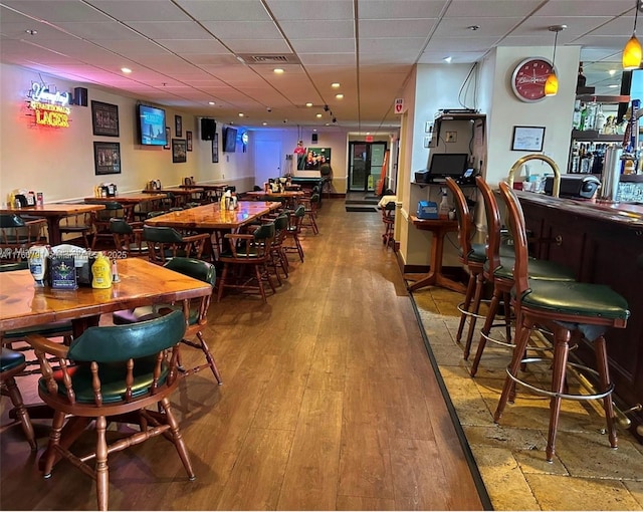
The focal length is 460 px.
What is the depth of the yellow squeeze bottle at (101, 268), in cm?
221.7
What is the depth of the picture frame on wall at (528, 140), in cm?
464.1
